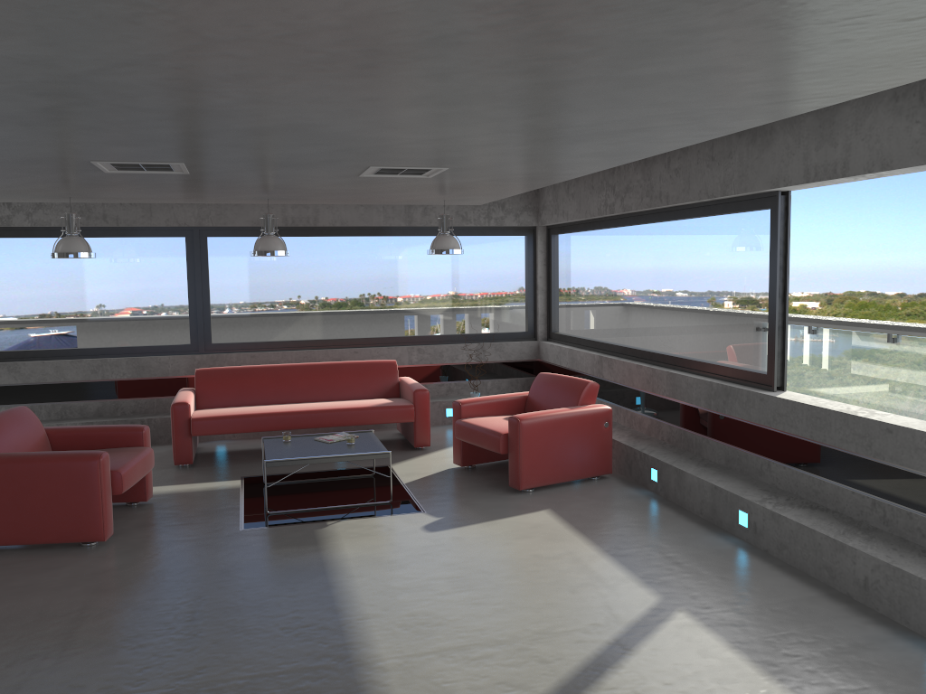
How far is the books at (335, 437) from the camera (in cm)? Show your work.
Edge pixels: (314, 437), (356, 438)
Physical span ≈ 37.3 cm
Apparent span = √((356 - 314)² + (438 - 437)²) = 42 px
Focal length ≈ 800 px
Depth = focal length · physical span / apparent span = 800 · 37.3 / 42 = 710.5 cm
